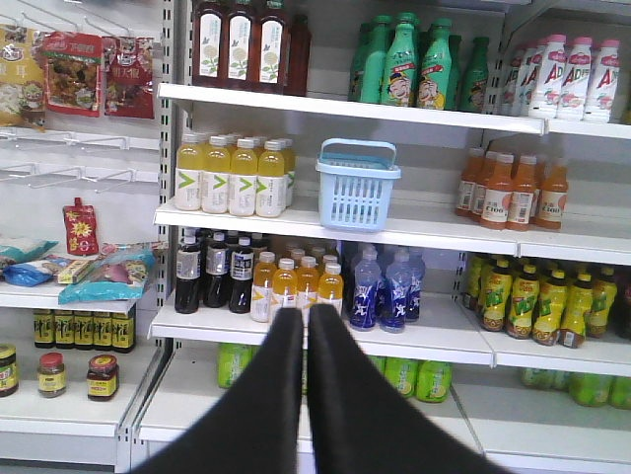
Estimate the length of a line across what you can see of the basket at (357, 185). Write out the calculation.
True size ≈ 16.8 cm
Edges: (319, 182), (393, 188)
Size in the image = √((393 − 319)² + (188 − 182)²) = 74 px
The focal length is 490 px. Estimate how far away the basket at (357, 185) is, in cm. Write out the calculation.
Distance = focal length × true size ÷ size in the image = 490 × 16.8 ÷ 74 = 111.2 cm
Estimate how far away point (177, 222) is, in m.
1.148
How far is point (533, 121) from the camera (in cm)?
110.1
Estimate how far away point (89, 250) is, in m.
1.495
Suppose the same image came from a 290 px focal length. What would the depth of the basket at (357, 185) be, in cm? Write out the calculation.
Distance = focal length × true size ÷ size in the image = 290 × 16.8 ÷ 74 = 65.8 cm
